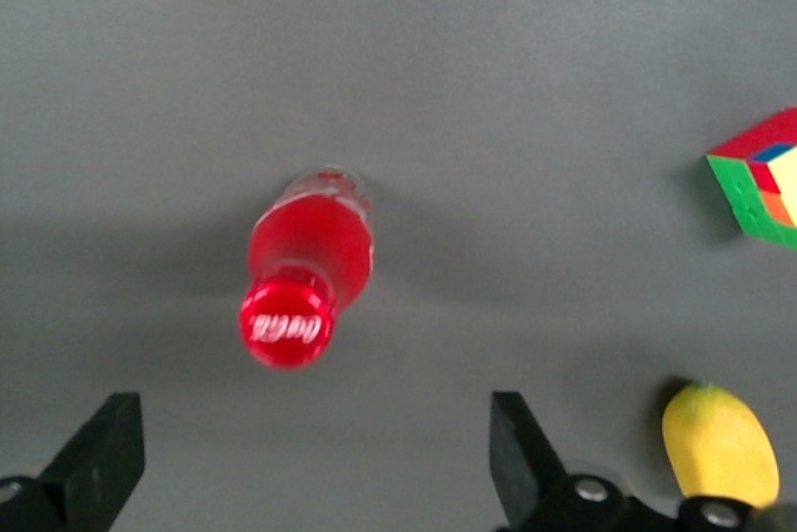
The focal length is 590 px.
Query: If my eyes are on the coke bottle at (311, 249) and I'm where the camera is, should I glance left or right to spot the colourful puzzle cube at (771, 169)?
Result: right
Query: Looking from the camera, on which side of the coke bottle at (311, 249) would you find the colourful puzzle cube at (771, 169), right or left?
Result: right
Query: Scanning the photo bottom row first and moving up, which gets encountered earlier, the colourful puzzle cube at (771, 169) or the coke bottle at (311, 249)?
Result: the coke bottle
